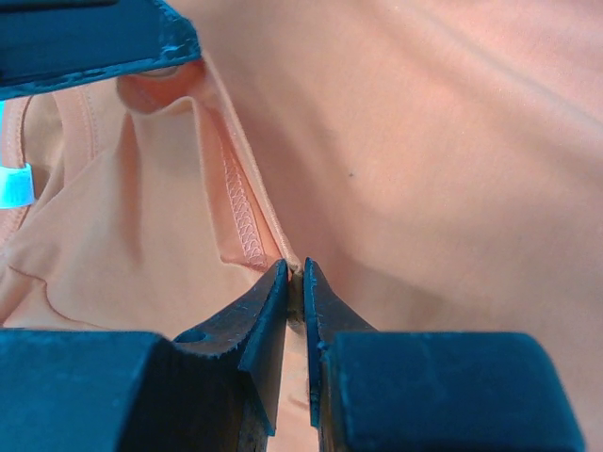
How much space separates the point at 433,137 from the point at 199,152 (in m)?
0.115

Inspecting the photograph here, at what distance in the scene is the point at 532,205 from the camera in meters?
0.163

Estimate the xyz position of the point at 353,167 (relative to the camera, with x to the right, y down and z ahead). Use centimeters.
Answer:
(2.2, -2.8, 18.5)

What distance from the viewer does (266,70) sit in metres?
0.194

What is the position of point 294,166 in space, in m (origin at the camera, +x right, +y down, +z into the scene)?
(-0.008, -0.030, 0.193)

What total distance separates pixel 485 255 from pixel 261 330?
12.5 cm

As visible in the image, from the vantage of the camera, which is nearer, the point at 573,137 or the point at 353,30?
the point at 573,137

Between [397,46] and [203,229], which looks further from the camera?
[203,229]

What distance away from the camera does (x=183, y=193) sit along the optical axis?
8.33 inches

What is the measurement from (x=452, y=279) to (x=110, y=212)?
0.201 m

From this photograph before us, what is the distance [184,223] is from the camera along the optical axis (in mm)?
213

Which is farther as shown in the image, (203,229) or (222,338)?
(203,229)

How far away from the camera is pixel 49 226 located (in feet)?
0.794

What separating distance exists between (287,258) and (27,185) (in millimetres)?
198

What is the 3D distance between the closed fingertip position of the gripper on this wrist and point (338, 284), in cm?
4.8

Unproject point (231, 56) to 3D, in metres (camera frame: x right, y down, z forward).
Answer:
(-0.042, -0.091, 0.199)

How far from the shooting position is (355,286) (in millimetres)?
188

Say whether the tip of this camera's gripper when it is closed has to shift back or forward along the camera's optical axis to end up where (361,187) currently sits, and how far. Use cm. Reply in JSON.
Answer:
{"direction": "forward", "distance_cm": 3.5}

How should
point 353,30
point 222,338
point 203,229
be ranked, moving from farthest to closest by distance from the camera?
point 203,229, point 353,30, point 222,338

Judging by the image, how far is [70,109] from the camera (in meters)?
0.232

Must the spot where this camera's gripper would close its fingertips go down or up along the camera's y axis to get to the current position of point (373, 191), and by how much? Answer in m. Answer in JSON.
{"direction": "up", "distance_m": 0.034}

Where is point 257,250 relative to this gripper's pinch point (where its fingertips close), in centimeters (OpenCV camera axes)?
(-1.8, -0.6, 2.2)

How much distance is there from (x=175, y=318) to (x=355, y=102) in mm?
159

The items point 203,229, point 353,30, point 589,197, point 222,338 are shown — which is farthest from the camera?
point 203,229

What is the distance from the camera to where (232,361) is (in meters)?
0.059

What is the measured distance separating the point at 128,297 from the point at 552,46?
0.847 feet

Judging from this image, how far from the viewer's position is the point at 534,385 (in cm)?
3.1
